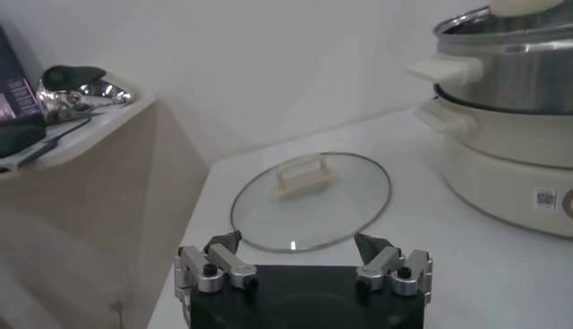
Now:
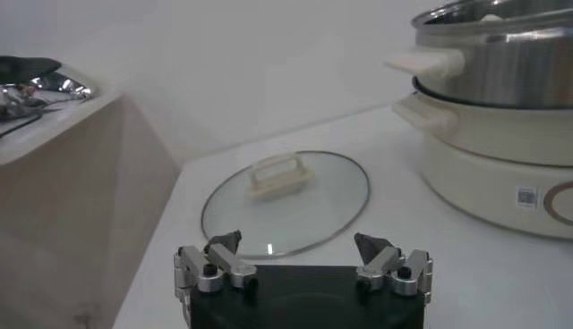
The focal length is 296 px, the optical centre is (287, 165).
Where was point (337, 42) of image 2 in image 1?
[360, 47]
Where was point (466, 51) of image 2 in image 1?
[486, 60]
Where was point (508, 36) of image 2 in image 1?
[527, 46]
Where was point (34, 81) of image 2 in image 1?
[82, 88]
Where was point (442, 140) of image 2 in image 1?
[462, 143]
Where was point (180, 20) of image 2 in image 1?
[211, 29]
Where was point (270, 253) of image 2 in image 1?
[293, 248]
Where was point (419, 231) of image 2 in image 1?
[439, 229]
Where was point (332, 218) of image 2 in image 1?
[355, 216]
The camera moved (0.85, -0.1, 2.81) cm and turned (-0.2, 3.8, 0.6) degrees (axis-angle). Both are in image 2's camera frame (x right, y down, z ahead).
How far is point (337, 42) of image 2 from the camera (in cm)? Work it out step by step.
In image 1: (360, 47)
Lens distortion: small
With the camera's turn undone = (360, 47) rotated by (0.2, -3.8, -0.6) degrees = (338, 47)
Disparity in y = 47 - 42 = 5 px, too small to triangulate
Depth by eye ~ 64.2 cm
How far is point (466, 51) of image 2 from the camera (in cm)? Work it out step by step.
In image 1: (486, 60)
Lens distortion: small
With the camera's turn undone = (486, 60) rotated by (0.2, -3.8, -0.6) degrees = (458, 61)
Disparity in y = 61 - 51 = 10 px
Pixels from centre = 61 - 165 = -104 px
Depth = (focal length * move down - pixels from centre * move ahead) / disparity = (296 * (-0.1) - (-104) * 2.81) / 10 = (-29.6 - (-292.24)) / 10 = 262.64 / 10 = 26.3 cm
